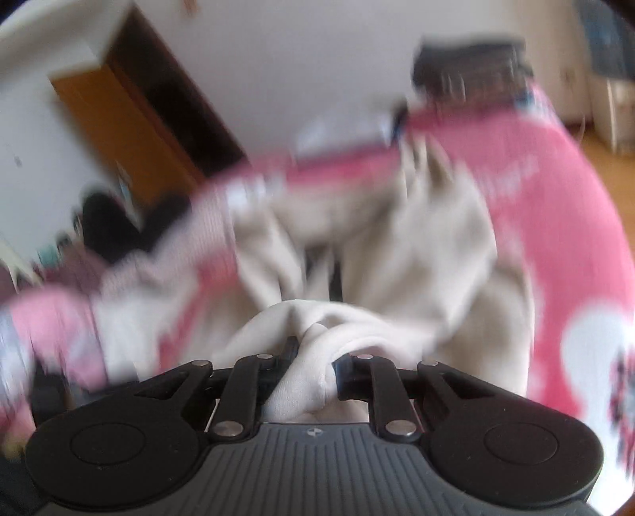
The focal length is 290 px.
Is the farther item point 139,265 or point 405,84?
point 405,84

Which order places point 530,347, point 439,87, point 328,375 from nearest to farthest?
point 328,375 < point 530,347 < point 439,87

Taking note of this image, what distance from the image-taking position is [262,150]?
196.4 cm

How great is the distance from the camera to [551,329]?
7.75 inches

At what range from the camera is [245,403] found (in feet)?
0.220

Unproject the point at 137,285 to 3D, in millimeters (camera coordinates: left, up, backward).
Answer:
(385, -35, -566)

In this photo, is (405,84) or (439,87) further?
(405,84)

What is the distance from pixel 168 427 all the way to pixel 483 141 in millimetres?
540

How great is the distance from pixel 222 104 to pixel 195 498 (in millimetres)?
2153

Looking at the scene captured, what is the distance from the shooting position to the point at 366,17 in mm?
1033

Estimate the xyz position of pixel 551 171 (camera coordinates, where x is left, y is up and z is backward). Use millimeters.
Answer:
(-322, 133, -291)

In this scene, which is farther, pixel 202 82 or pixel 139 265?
pixel 202 82

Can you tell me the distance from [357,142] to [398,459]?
2.209ft

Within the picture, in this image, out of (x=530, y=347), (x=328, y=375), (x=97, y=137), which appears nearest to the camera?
(x=328, y=375)

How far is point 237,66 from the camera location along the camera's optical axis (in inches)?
57.81

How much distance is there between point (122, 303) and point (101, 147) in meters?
1.880

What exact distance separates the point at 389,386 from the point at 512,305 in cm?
21.7

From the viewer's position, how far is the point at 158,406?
0.060 meters

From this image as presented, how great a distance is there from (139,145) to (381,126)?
6.959 ft

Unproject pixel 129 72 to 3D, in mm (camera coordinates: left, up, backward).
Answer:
(1552, 1647, -1710)

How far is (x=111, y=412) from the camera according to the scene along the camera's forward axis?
5.3 cm

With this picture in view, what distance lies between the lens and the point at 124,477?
0.036 metres

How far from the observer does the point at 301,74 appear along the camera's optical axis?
55.50 inches
